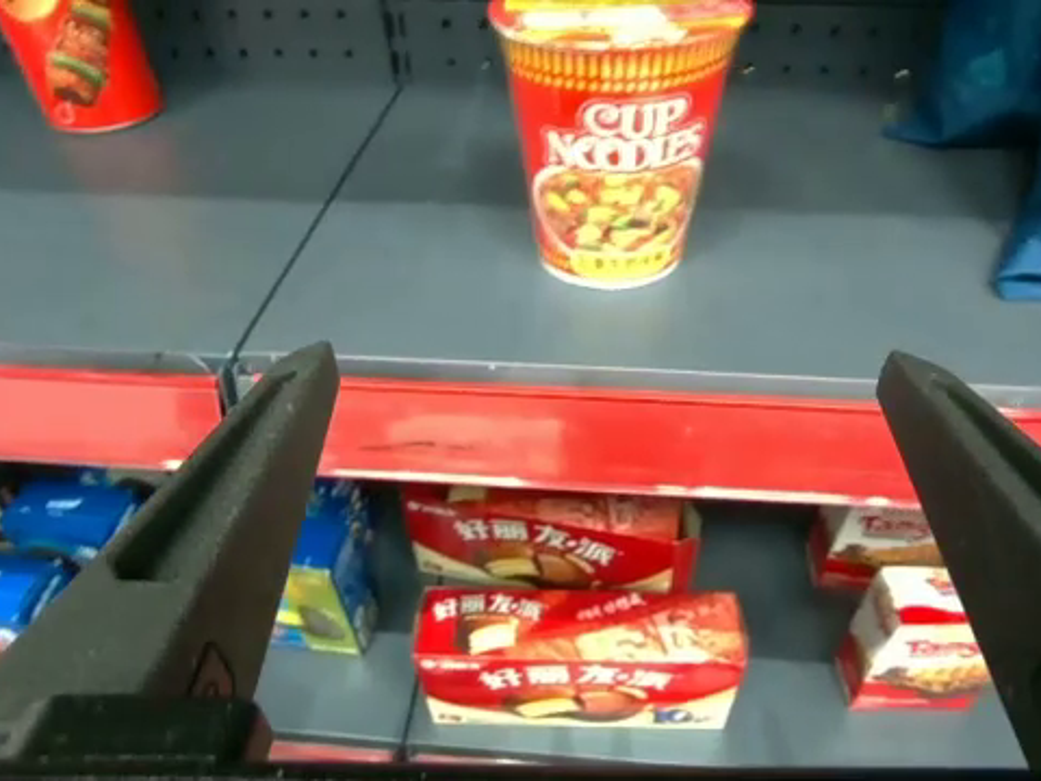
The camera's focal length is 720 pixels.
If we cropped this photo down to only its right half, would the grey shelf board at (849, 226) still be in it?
Yes.
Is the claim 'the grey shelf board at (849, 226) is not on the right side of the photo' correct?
No.
